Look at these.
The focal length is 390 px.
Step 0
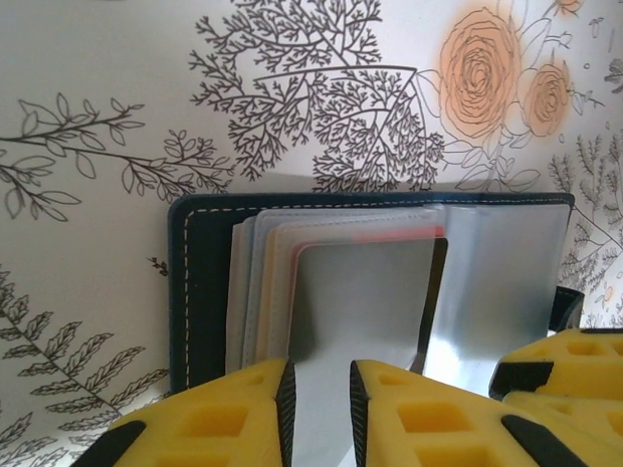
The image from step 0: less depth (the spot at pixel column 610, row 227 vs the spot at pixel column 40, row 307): The spot at pixel column 40, row 307.
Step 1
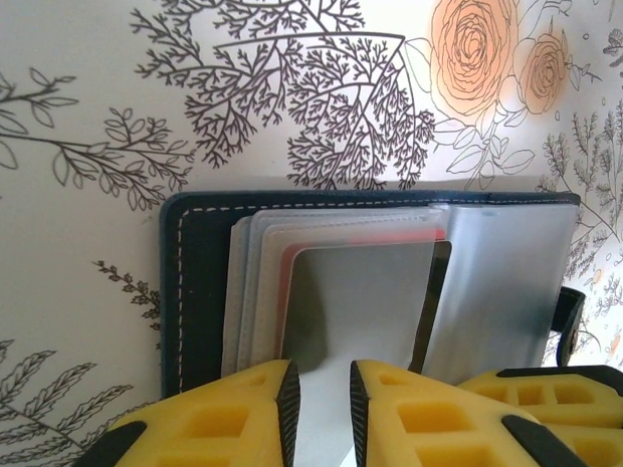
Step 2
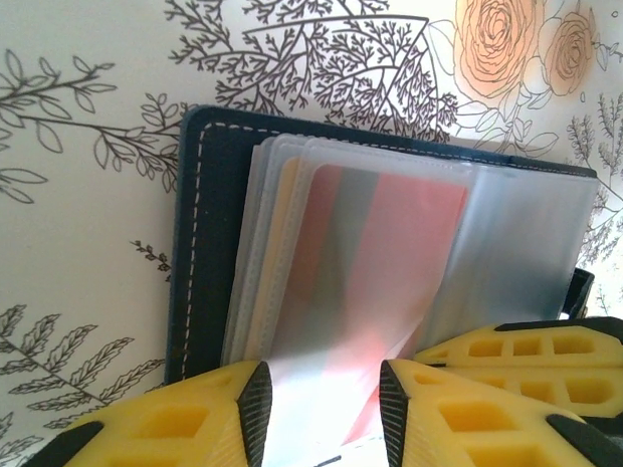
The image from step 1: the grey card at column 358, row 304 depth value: 104 mm.
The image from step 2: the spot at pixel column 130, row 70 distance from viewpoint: 68 mm.
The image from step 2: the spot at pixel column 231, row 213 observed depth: 84 mm.
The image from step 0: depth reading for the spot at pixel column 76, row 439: 88 mm.
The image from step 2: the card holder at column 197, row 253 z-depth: 82 mm.
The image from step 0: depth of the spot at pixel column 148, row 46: 77 mm.
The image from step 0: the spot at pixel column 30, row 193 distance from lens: 73 mm.
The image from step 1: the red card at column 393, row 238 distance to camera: 105 mm.
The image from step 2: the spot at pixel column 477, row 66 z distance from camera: 112 mm.
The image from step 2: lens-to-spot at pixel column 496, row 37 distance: 112 mm.
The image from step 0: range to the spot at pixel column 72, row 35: 70 mm.
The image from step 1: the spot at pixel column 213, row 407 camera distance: 69 mm.
